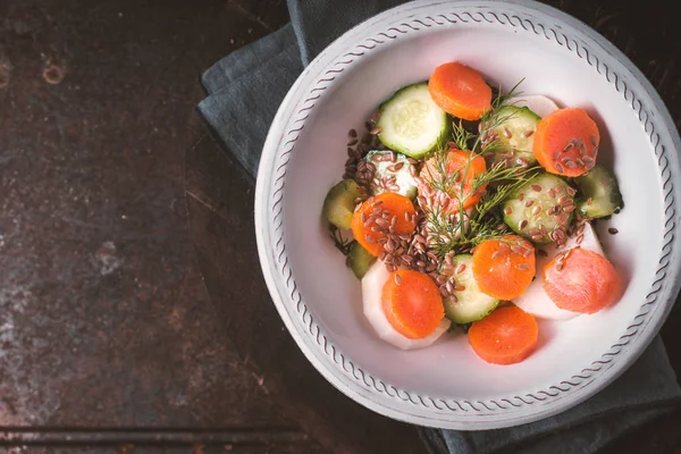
the carrot slice located at x=581, y=280 width estimate:
4 cm
the white bowl interior z-depth:
63 cm
width of the white bowl interior in scene:
20 cm
width of the green cucumber round located at x=412, y=122:
4 cm
